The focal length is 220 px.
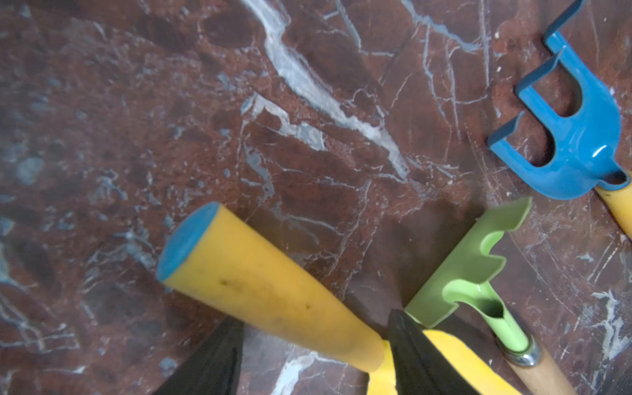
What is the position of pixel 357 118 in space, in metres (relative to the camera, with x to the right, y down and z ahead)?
(0.019, -0.033, 0.100)

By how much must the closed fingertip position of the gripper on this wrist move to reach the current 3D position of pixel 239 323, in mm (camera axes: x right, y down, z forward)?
(-31, -2, -5)

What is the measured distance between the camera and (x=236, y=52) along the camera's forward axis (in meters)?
0.084

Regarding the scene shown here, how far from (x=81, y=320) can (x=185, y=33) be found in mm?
106

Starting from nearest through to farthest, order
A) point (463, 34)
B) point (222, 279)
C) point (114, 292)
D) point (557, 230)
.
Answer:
point (222, 279), point (114, 292), point (463, 34), point (557, 230)

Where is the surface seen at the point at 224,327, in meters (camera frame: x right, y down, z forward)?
(-0.033, 0.046, 0.082)

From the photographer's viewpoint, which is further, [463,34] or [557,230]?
[557,230]

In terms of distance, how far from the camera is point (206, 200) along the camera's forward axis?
0.289ft

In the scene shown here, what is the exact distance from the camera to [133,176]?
80 millimetres

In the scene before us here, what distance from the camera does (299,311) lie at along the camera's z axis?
0.074 meters

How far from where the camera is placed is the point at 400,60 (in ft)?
0.335

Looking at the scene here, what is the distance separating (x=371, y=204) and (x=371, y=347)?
0.060 m

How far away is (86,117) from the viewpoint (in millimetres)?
74

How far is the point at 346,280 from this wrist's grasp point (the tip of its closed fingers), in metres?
0.024

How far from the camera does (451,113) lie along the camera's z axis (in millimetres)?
113

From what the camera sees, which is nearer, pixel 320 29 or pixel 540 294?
pixel 320 29

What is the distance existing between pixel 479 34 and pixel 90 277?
0.198 meters

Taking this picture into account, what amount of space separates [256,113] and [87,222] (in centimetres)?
7.1

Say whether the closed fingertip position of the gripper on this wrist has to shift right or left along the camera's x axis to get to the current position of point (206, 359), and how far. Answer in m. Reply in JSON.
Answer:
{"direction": "left", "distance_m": 0.033}

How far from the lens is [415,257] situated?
12.0 centimetres

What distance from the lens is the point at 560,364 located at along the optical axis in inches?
6.88

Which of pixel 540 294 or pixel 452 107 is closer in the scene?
pixel 452 107

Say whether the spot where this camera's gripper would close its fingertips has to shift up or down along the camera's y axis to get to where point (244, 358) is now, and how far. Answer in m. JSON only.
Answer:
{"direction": "down", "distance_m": 0.019}

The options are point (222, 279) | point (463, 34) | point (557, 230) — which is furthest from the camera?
point (557, 230)

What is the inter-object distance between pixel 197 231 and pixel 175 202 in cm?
3.4

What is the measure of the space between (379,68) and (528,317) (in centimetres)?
18.9

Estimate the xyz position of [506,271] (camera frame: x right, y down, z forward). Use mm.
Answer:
(124, 46, 142)
